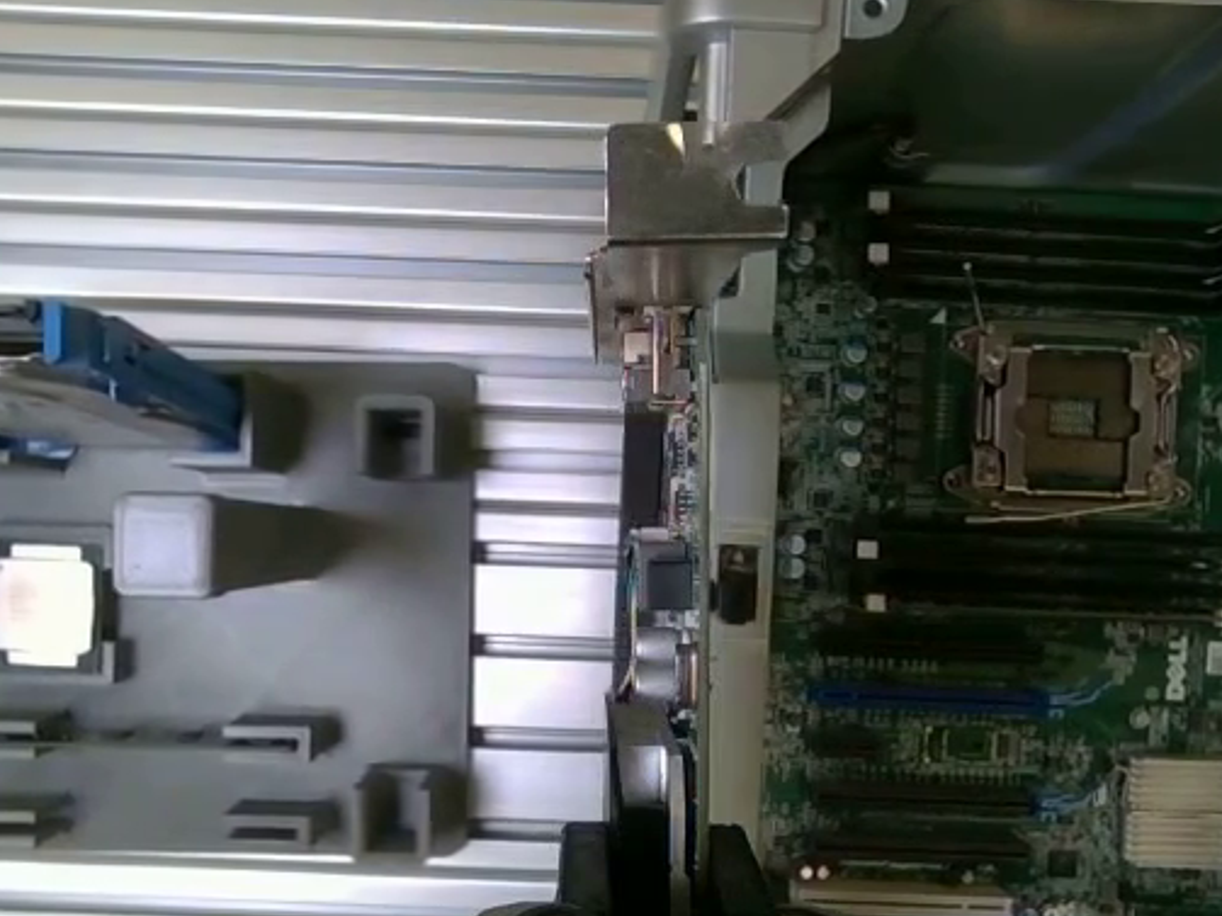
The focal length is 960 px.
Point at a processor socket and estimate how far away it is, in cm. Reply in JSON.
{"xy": [1075, 397], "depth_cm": 38.2}
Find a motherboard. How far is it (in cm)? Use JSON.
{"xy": [1067, 623], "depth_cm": 38.6}
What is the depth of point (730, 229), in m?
0.141
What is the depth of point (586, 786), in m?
0.408
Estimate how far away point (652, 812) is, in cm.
15.4
